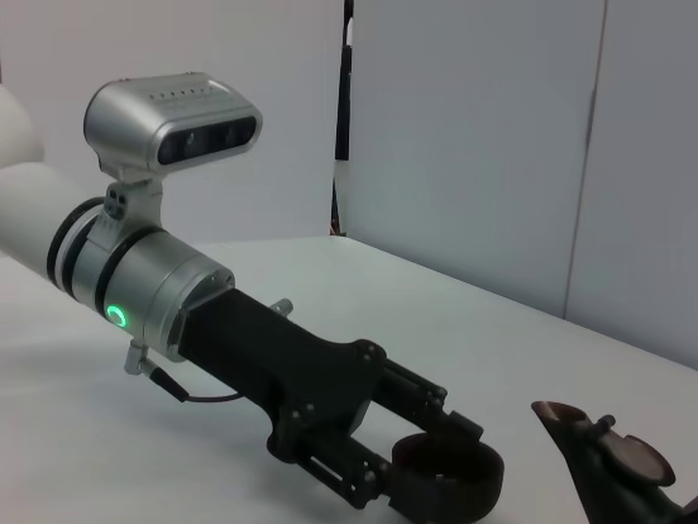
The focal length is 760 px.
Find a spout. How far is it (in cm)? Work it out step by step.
Position in the image: (617, 471)
Edges: (581, 498), (663, 458)
Apparent size = √((663 - 581)² + (498 - 458)²) = 91 px
Real size ≈ 3.1 cm
Depth = focal length × real size / apparent size = 760 × 3.1 / 91 = 25.9 cm
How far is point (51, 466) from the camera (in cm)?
40.6
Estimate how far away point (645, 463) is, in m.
0.268
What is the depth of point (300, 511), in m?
0.374
